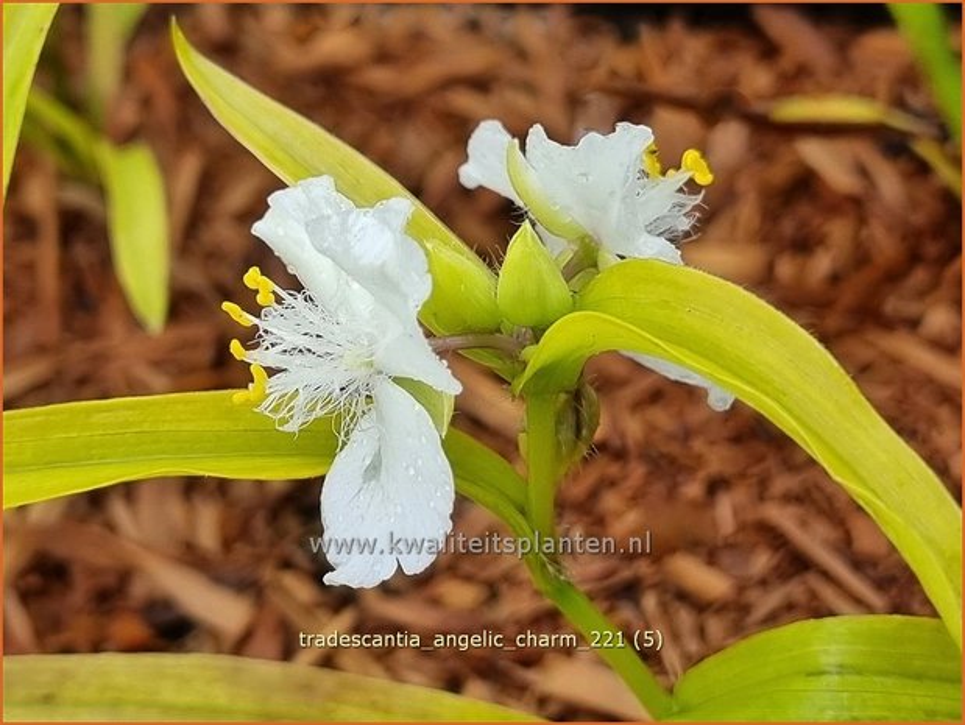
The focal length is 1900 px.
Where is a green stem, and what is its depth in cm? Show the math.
Location: (596, 632)
Opposite edges: (530, 555), (668, 713)
Size in the image = sqrt((668 - 530)^2 + (713 - 555)^2) = 210 px
Physical size: about 2.2 cm
Depth = focal length * physical size / size in the image = 1900 * 2.2 / 210 = 19.9 cm
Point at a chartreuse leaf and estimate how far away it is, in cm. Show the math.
Location: (353, 181)
Opposite edges: (172, 35), (499, 318)
Size in the image = sqrt((499 - 172)^2 + (318 - 35)^2) = 432 px
Physical size: about 4.6 cm
Depth = focal length * physical size / size in the image = 1900 * 4.6 / 432 = 20.2 cm
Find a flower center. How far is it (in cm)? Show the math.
Location: (304, 357)
Opposite edges: (243, 281), (364, 410)
Size in the image = sqrt((364 - 243)^2 + (410 - 281)^2) = 177 px
Physical size: about 1.8 cm
Depth = focal length * physical size / size in the image = 1900 * 1.8 / 177 = 19.3 cm
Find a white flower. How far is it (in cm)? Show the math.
Location: (354, 374)
Opposite edges: (314, 181), (392, 574)
Size in the image = sqrt((392 - 314)^2 + (574 - 181)^2) = 401 px
Physical size: about 3.8 cm
Depth = focal length * physical size / size in the image = 1900 * 3.8 / 401 = 18.0 cm
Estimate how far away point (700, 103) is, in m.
0.274
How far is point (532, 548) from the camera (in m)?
0.197
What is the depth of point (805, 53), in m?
0.284
